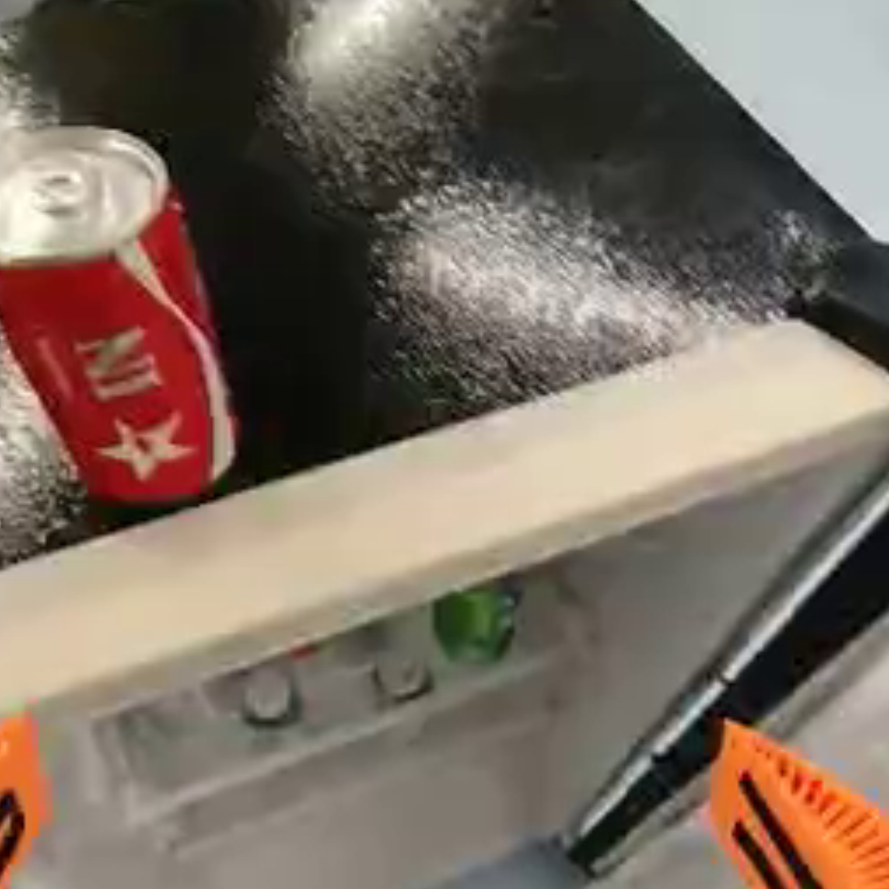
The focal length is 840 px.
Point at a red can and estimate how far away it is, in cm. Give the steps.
Pixel: (61, 215)
Endpoints: (17, 352), (197, 277)
Size in the image = √((197 - 17)² + (352 - 277)²) = 195 px
Physical size ≈ 5.7 cm
Depth = focal length · physical size / size in the image = 840 · 5.7 / 195 = 24.6 cm
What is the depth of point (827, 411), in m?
0.30
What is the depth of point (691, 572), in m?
0.51
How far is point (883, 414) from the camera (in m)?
0.30
